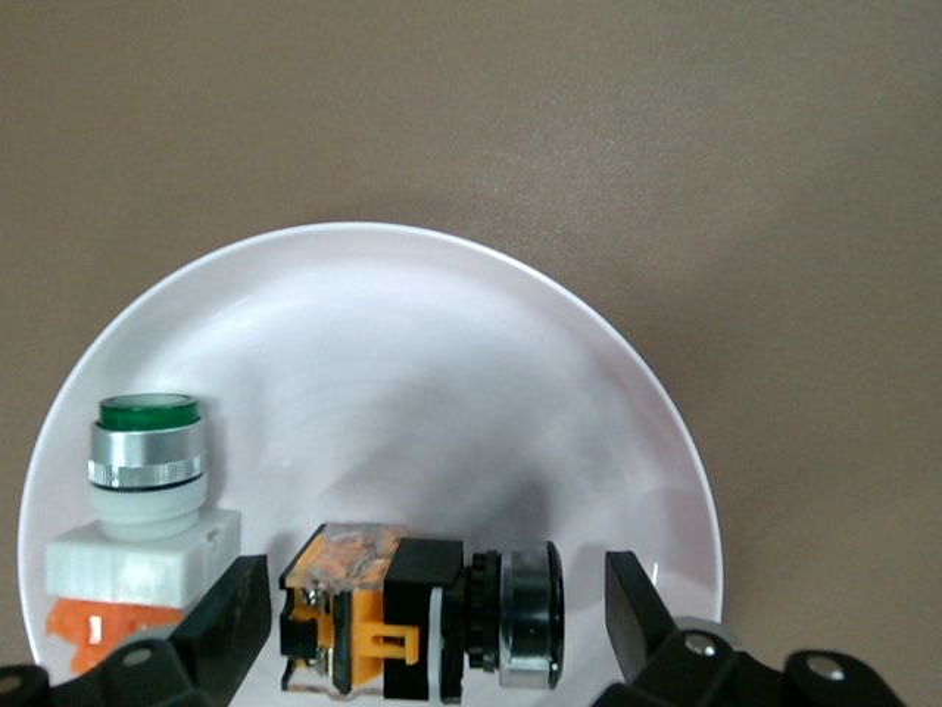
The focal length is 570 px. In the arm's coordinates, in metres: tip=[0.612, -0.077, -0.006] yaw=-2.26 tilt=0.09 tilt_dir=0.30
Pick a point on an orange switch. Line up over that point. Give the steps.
Orange switch: pixel (420, 610)
Where the gripper would land: (436, 563)
Offset right in the picture ≈ 0.001 m
Offset up in the picture ≈ 0.002 m
Picture right, in the arm's axes = (cos(yaw), sin(yaw)) = (cos(-2.26), sin(-2.26)) = (-0.636, -0.772)
Picture up, in the arm's axes = (-sin(yaw), cos(yaw)) = (0.772, -0.636)
Move = offset right × picture right + offset up × picture up = 0.001 × (-0.636, -0.772) + 0.002 × (0.772, -0.636) = (0.001, -0.002) m
Goal = tip + move = (0.612, -0.077) + (0.001, -0.002) = (0.613, -0.079) m
Distance to move = √(0.001² + (-0.002)²) = 0.002 m
Lined up before moving (within 0.02 m)? 0.002 < 0.02, so yes
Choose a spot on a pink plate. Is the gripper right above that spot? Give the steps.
Pink plate: pixel (440, 370)
Where the gripper would land: (436, 563)
Offset right in the picture ≈ 0.003 m
Offset up in the picture ≈ 0.056 m
Picture right, in the arm's axes = (cos(yaw), sin(yaw)) = (cos(-2.26), sin(-2.26)) = (-0.636, -0.772)
Picture up, in the arm's axes = (-sin(yaw), cos(yaw)) = (0.772, -0.636)
Move = offset right × picture right + offset up × picture up = 0.003 × (-0.636, -0.772) + 0.056 × (0.772, -0.636) = (0.041, -0.038) m
Goal = tip + move = (0.612, -0.077) + (0.041, -0.038) = (0.653, -0.115) m
Distance to move = √(0.041² + (-0.038)²) = 0.056 m
Lined up (within 0.02 m)? 0.056 ≥ 0.02, so no
